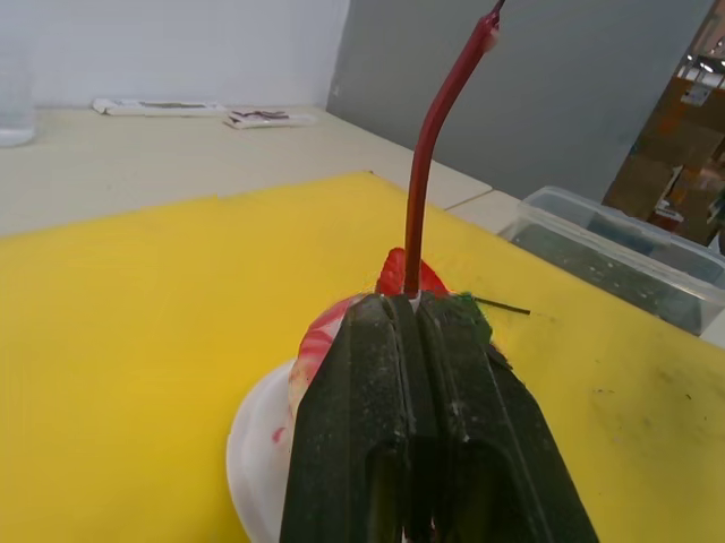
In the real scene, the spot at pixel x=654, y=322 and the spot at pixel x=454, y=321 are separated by 40.8 cm, point to point.
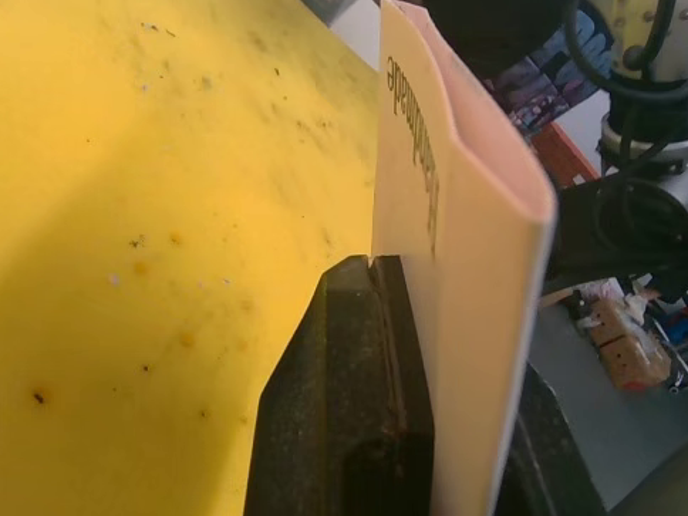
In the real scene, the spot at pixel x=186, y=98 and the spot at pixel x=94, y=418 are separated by 14.1 cm, point to point.
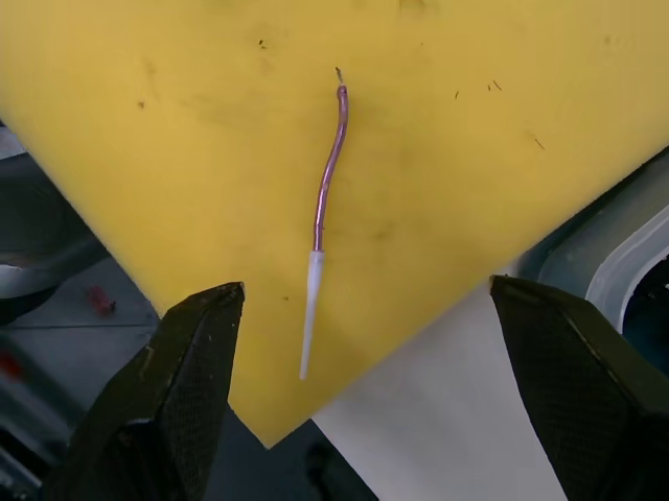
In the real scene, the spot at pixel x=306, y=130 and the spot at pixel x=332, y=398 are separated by 9.2 cm, point to point.
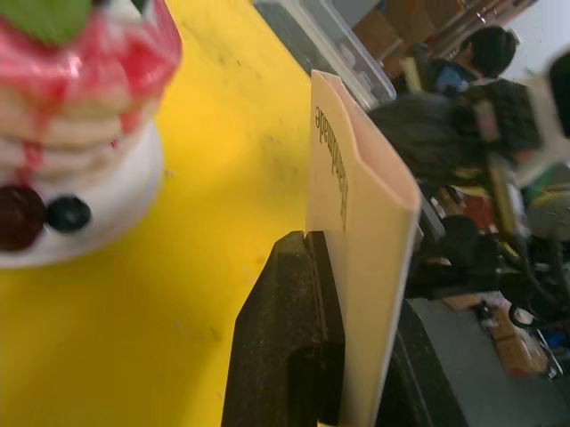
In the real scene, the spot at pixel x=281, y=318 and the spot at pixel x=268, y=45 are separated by 38.1 cm, point to point.
